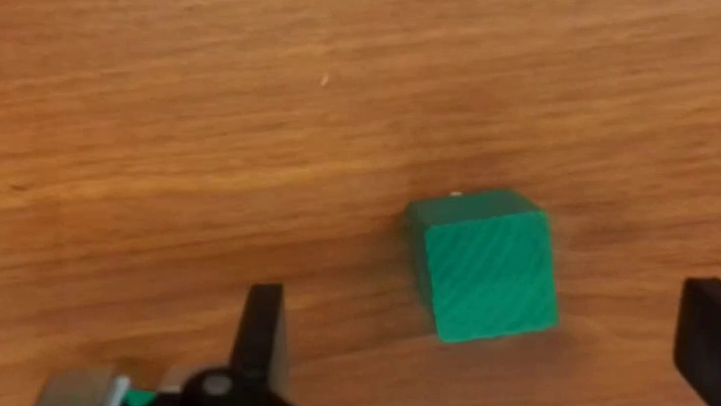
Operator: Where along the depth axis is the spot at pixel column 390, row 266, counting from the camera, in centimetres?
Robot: I'd say 20.4 centimetres.
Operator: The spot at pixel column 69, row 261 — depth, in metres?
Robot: It's 0.201 metres away.
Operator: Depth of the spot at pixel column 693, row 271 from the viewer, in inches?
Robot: It's about 8.2 inches away.
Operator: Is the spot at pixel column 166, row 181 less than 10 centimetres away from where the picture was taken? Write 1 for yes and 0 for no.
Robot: 0
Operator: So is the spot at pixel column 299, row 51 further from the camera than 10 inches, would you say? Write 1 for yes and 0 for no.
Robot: 0
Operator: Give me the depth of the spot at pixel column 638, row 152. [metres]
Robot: 0.199 metres or so.
